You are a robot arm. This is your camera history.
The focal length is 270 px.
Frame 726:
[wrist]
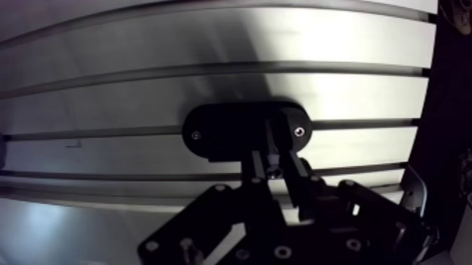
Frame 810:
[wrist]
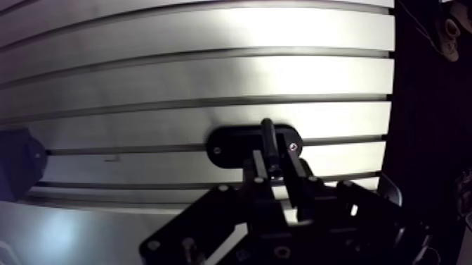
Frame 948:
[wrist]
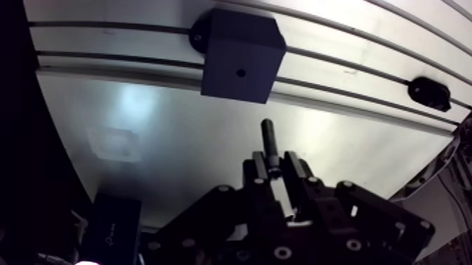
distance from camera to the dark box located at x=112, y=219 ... 57 cm
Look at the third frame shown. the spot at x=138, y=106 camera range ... 38 cm
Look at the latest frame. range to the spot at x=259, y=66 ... 26 cm
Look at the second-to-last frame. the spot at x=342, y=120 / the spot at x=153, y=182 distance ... 23 cm
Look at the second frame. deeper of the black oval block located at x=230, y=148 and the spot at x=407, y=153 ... the spot at x=407, y=153
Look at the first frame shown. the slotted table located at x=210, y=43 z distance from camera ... 19 cm
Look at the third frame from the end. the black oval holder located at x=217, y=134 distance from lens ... 21 cm
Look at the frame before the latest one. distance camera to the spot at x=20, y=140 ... 28 cm
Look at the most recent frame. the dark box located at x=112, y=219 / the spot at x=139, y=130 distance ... 28 cm
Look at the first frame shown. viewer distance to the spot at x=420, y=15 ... 17 cm
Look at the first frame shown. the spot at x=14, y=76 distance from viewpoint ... 20 cm
